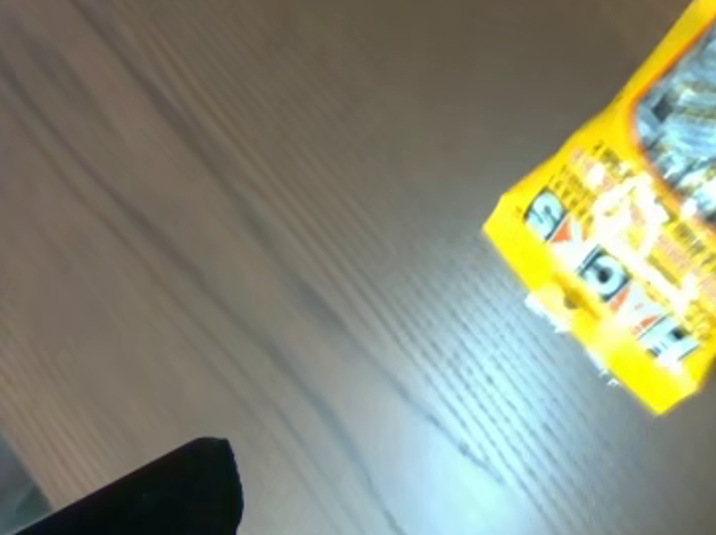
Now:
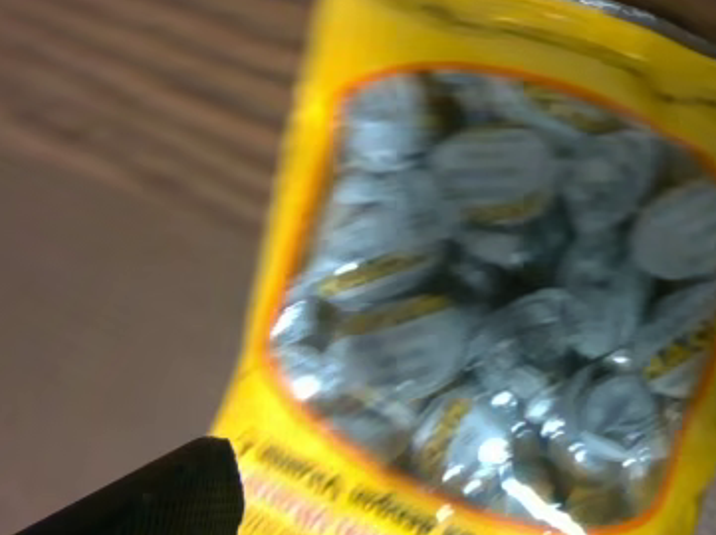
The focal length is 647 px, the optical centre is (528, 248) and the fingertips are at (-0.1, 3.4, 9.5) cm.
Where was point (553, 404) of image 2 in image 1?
out of view
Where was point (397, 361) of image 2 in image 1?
[696, 134]
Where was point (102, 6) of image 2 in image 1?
out of view
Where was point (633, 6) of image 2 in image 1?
out of view
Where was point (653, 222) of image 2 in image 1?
out of view
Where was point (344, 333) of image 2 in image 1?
[676, 111]
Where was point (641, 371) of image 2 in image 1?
out of view
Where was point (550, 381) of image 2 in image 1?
out of view
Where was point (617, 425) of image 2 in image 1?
out of view
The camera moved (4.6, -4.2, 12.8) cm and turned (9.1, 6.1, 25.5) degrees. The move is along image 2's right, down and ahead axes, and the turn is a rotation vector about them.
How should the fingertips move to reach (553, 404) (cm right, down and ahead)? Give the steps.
Match in image 1: out of view, so can't triangulate
Estimated depth ≈ 11.7 cm
Right of the camera = (x - centre x) × depth / focal length = (553 - 528) × 11.7 / 647 = 0.5 cm
Down from the camera = (y - centre y) × depth / focal length = (404 - 248) × 11.7 / 647 = 2.8 cm
From the fingertips = (right, down, depth) - fingertips = (0.5, 2.8, 11.7) - (-0.1, 3.4, 9.5) = (0.6, -0.6, 2.2) cm
Between the fingers? no
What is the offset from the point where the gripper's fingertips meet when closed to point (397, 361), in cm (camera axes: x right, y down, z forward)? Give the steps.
Match in image 1: (696, 134)
Lens distortion: small
With the camera's turn undone = (696, 134) rotated by (-9.1, -6.1, -25.5) degrees = (583, 192)
Parallax in x = 583 - 397 = 186 px
Pixels from centre = 583 - 528 = 55 px
Depth = (focal length × move right - pixels from centre × move ahead) / parallax = (647 × 4.6 - 55 × 12.8) / 186 = (2976.2 - 704) / 186 = 2272.2 / 186 = 12.2 cm
Right of the camera = (x - centre x) × depth / focal length = (397 - 528) × 12.2 / 647 = -2.5 cm
Down from the camera = (y - centre y) × depth / focal length = (361 - 248) × 12.2 / 647 = 2.1 cm
From the fingertips = (right, down, depth) - fingertips = (-2.5, 2.1, 12.2) - (-0.1, 3.4, 9.5) = (-2.4, -1.3, 2.7) cm
Between the fingers? no
